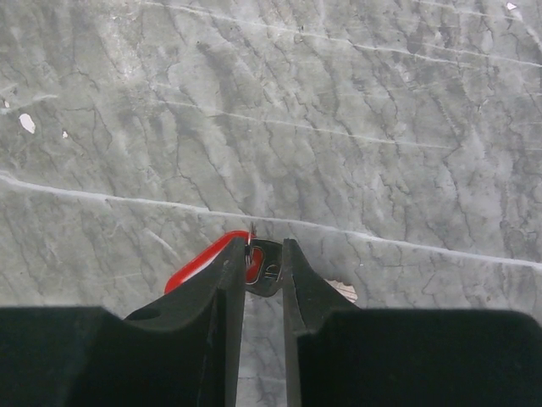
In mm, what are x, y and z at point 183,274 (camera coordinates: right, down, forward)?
(-37, 30, 156)

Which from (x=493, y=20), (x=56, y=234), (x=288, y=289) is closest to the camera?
(x=288, y=289)

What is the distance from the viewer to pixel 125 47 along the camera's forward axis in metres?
0.143

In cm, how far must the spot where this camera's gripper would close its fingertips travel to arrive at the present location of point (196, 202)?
3.4

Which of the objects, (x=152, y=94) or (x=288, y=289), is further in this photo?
(x=152, y=94)

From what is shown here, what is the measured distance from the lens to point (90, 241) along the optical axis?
0.158 m

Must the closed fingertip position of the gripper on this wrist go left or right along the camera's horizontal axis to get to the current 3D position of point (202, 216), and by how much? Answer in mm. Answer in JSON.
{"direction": "left", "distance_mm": 26}

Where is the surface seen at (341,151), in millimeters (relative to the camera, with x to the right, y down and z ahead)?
(29, -21, 149)

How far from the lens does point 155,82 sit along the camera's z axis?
0.145m

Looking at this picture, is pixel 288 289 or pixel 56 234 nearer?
pixel 288 289

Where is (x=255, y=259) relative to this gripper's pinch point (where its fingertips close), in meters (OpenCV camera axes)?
(-0.003, 0.005, 0.004)

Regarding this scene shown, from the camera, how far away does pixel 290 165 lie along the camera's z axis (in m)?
0.150

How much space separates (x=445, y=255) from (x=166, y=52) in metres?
0.142

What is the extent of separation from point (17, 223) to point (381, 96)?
161 millimetres

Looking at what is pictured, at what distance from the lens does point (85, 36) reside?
14.3cm

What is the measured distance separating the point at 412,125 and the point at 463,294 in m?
0.078

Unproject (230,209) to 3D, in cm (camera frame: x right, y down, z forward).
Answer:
(-1.7, 0.3, 15.4)

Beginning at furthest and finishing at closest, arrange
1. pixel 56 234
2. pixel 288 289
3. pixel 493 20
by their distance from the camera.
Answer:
pixel 56 234, pixel 493 20, pixel 288 289

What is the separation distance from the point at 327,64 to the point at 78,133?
10.4 centimetres

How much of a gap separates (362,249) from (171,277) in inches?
3.25

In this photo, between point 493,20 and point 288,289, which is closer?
point 288,289

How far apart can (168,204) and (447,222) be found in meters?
0.118

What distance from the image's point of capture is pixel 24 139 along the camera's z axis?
151mm

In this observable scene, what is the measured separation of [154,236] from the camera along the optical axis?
0.516 ft

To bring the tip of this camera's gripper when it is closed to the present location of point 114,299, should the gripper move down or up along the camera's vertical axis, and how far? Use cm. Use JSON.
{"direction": "down", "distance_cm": 2.4}

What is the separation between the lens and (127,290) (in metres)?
0.162

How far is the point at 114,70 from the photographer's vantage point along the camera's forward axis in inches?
5.70
